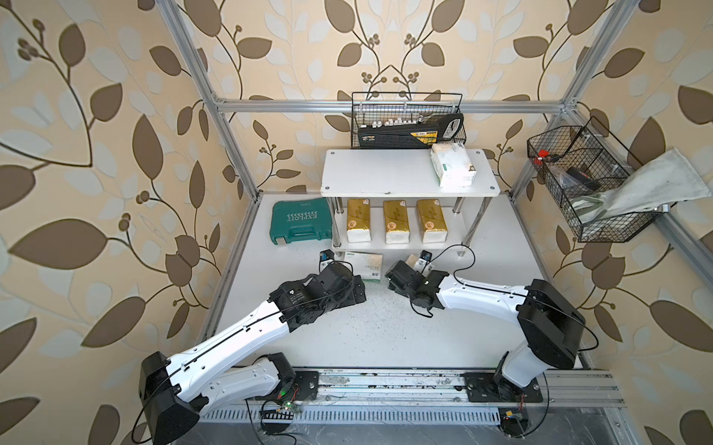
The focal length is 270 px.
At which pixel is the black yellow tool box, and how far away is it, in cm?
(418, 132), 82.6 cm
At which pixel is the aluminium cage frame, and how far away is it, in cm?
(227, 111), 96.6 cm
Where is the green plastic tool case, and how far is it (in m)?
(302, 219), 1.070 m
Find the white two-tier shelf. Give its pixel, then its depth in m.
(379, 176), 0.796 m
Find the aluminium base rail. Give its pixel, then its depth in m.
(343, 396), 0.740 m
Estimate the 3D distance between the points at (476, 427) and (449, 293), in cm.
40.5
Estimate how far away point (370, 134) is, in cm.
83.8
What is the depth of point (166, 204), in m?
0.748
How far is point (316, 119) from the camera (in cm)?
98.7
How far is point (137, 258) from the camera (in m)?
0.656
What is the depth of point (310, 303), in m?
0.513
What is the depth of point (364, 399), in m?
0.737
